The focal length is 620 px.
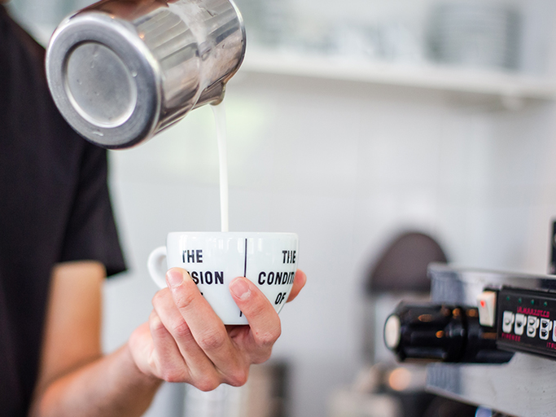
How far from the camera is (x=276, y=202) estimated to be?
2.10 meters

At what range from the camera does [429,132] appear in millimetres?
2251

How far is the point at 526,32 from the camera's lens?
2200mm

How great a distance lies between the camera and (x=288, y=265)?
51 cm

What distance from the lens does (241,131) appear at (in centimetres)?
208

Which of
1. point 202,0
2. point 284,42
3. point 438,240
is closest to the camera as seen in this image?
point 202,0

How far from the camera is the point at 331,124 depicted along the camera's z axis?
216 centimetres

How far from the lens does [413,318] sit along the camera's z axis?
21.9 inches

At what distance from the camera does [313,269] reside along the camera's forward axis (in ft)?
6.94

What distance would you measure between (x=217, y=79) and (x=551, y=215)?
5.50 ft

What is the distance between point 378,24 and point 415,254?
0.72 m

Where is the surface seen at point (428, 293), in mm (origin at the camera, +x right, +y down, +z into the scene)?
(450, 256, 1898)

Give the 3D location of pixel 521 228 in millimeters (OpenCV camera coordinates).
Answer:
(778, 64, 2053)

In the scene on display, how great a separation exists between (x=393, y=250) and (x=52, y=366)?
124 cm

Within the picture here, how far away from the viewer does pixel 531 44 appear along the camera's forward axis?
2.17m

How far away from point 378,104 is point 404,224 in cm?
43

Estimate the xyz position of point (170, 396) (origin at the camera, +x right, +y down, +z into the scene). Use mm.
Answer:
(-319, 558, 1817)

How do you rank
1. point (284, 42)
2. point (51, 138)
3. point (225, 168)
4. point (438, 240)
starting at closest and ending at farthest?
1. point (225, 168)
2. point (51, 138)
3. point (284, 42)
4. point (438, 240)

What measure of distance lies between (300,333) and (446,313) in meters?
1.56

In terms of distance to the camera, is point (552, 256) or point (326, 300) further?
point (326, 300)

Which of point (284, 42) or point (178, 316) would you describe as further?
point (284, 42)

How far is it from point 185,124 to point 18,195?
3.98ft

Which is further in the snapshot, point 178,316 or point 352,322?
point 352,322
